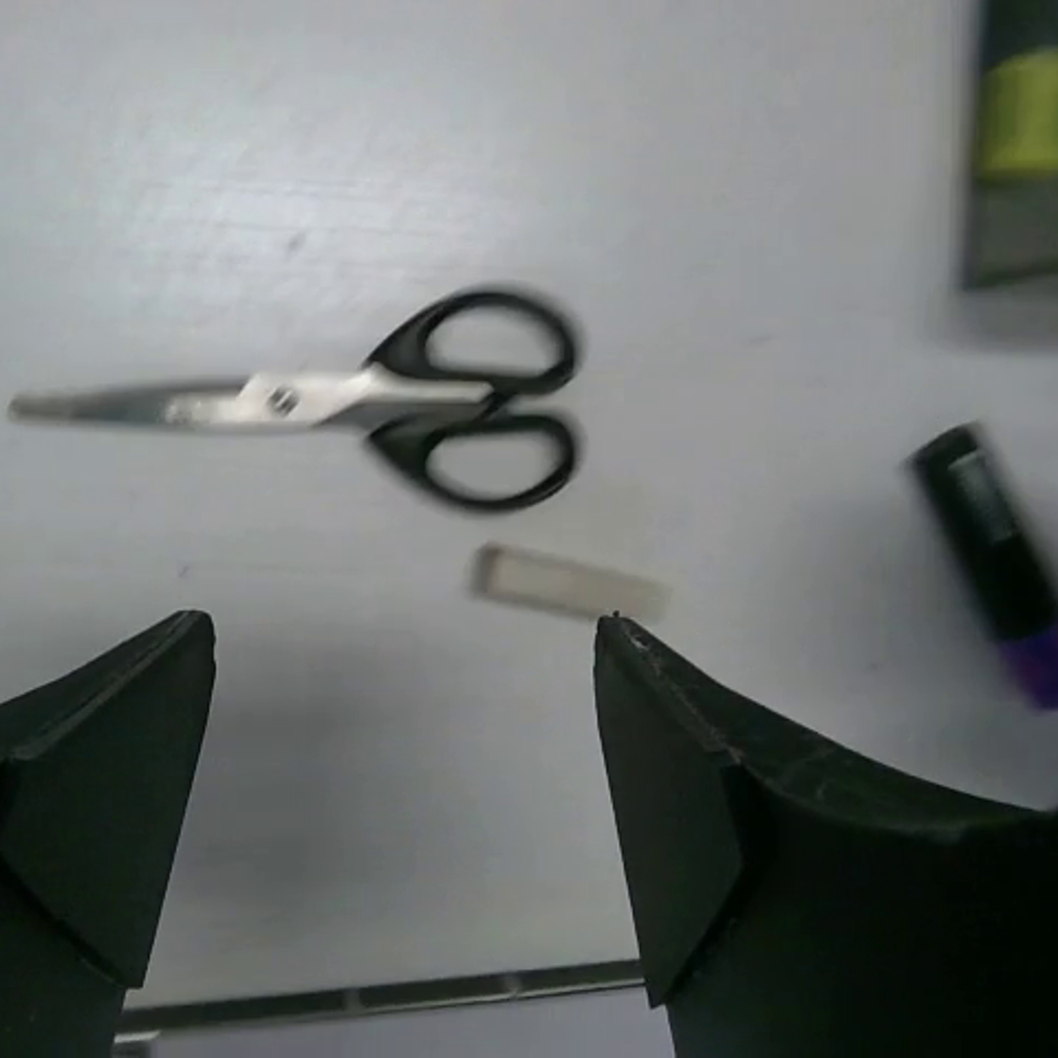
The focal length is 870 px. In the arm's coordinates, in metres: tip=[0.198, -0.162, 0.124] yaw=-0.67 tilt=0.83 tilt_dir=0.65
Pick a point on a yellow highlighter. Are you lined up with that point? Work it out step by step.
Yellow highlighter: pixel (1037, 42)
Going straight down, the gripper lands at: (319, 562)
Offset right in the image ≈ 0.220 m
Offset up in the image ≈ 0.157 m
Image right, in the arm's axes = (cos(yaw), sin(yaw)) = (cos(-0.67), sin(-0.67)) = (0.784, -0.621)
Image up, in the arm's axes = (-sin(yaw), cos(yaw)) = (0.621, 0.784)
Move = offset right × image right + offset up × image up = 0.220 × (0.784, -0.621) + 0.157 × (0.621, 0.784) = (0.270, -0.014) m
Goal = tip + move = (0.198, -0.162) + (0.270, -0.014) = (0.468, -0.176) m
Distance to move = √(0.270² + (-0.014)²) = 0.270 m
Lined up (within 0.02 m)? 0.270 ≥ 0.02, so no
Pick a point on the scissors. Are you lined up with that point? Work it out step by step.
Scissors: pixel (415, 406)
Going straight down, the gripper lands at: (319, 562)
Offset right in the image ≈ 0.028 m
Offset up in the image ≈ 0.045 m
Image right, in the arm's axes = (cos(yaw), sin(yaw)) = (cos(-0.67), sin(-0.67)) = (0.784, -0.621)
Image up, in the arm's axes = (-sin(yaw), cos(yaw)) = (0.621, 0.784)
Move = offset right × image right + offset up × image up = 0.028 × (0.784, -0.621) + 0.045 × (0.621, 0.784) = (0.050, 0.018) m
Goal = tip + move = (0.198, -0.162) + (0.050, 0.018) = (0.248, -0.144) m
Distance to move = √(0.050² + 0.018²) = 0.053 m
Lined up (within 0.02 m)? 0.053 ≥ 0.02, so no
